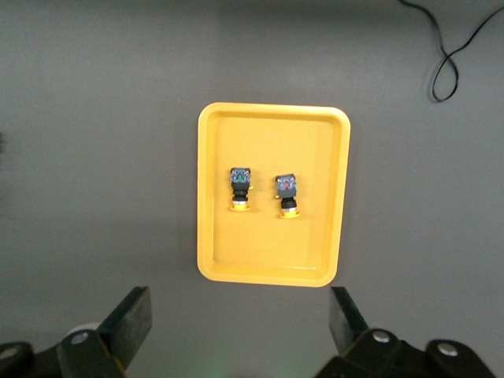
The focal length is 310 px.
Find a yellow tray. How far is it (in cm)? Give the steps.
Pixel: (250, 247)
Opposite edges: (266, 284), (275, 104)
Size in the image = sqrt((275 - 266)^2 + (284 - 104)^2) = 180 px
Real size: about 33.5 cm
Depth = focal length * real size / size in the image = 310 * 33.5 / 180 = 57.7 cm
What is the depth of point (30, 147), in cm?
59.4
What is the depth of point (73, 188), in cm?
60.4
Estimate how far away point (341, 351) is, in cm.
12.1
